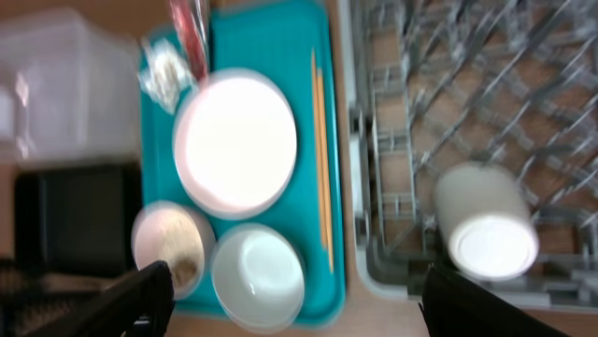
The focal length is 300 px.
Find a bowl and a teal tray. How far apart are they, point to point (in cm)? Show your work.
Bowl: pixel (258, 280), depth ≈ 40.1 cm
Teal tray: pixel (266, 37), depth ≈ 40.3 cm
Difference in the image plane ≈ 32.2 cm
Depth difference = 40.3 − 40.1 = 0.2 cm
Straight-line distance = √(difference in the image plane² + depth difference²) = √(32.2² + 0.2²) = 32.2 cm
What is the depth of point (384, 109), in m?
0.342
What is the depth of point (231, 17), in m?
0.415
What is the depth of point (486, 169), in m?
0.272
